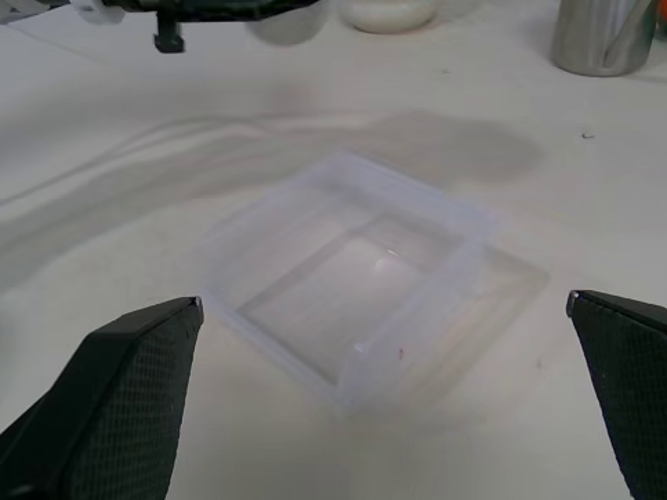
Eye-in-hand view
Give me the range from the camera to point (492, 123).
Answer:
about 0.415 meters
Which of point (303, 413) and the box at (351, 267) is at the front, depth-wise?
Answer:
point (303, 413)
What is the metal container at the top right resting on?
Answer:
The metal container is resting on the white surface.
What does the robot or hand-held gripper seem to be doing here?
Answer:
Reaching for a clear plastic container
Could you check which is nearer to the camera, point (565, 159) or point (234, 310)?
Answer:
point (234, 310)
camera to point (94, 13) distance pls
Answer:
about 0.261 meters
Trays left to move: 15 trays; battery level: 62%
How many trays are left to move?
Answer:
There are 15 trays left to move.
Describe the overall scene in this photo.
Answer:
A clear, shallow plastic container sits on a white surface between two dark, textured gripper fingers. Along the far edge are a metal container, a pale rounded object and part of a dark device. Soft shadows fall across the surface.
